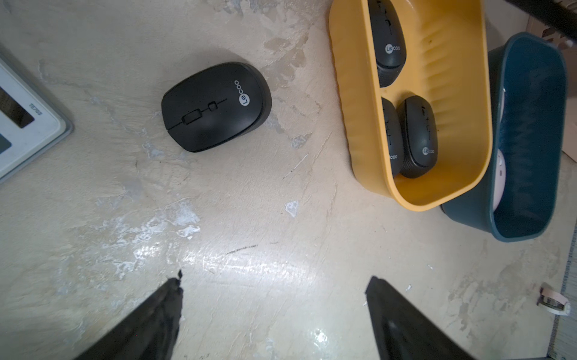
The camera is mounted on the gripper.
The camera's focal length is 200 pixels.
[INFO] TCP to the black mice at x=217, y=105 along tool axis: 0.110 meters
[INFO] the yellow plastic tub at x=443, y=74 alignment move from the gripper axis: 0.204 meters right / 0.080 meters up
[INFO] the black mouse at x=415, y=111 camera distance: 0.248 meters
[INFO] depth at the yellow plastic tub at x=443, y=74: 0.251 meters
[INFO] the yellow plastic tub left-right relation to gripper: right
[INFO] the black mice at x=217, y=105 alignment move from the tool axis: 0.052 meters left / 0.061 meters up
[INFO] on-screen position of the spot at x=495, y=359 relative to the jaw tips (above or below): below
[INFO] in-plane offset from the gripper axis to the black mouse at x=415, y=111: 0.167 meters right / 0.041 meters up
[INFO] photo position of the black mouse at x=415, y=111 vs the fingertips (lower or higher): higher
